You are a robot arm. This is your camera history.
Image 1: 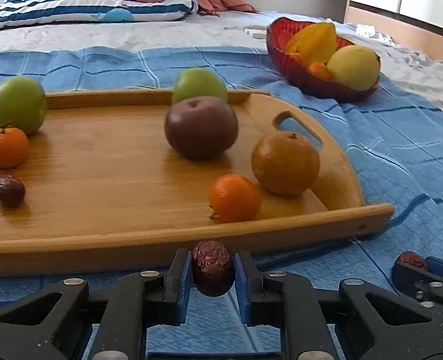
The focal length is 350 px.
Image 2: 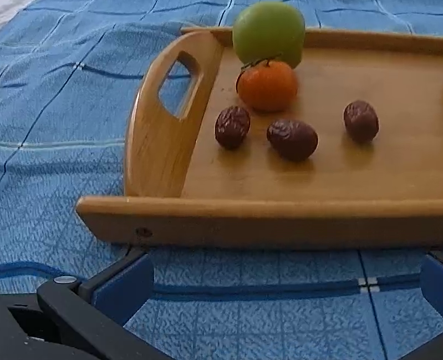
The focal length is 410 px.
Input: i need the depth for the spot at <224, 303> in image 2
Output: Close to 6.5 inches.
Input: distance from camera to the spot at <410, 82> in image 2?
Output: Somewhere near 11.7 inches.
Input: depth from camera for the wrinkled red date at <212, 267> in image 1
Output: Its depth is about 5.1 inches.
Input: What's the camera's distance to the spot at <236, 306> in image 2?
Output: I'd say 6.4 inches.
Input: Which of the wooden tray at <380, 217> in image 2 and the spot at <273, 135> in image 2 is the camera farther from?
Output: The spot at <273, 135> in image 2, I'd say.
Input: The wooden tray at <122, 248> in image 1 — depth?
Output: It's about 7.3 inches away.
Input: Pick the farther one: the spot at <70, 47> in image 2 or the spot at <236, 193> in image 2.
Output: The spot at <70, 47> in image 2 is more distant.
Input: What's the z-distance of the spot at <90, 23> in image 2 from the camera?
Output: The spot at <90, 23> in image 2 sits about 17.8 inches away.
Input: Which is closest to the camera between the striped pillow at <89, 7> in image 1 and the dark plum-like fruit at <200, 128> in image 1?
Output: The closer one is the dark plum-like fruit.
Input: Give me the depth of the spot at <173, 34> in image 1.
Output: 33.3 inches or so.
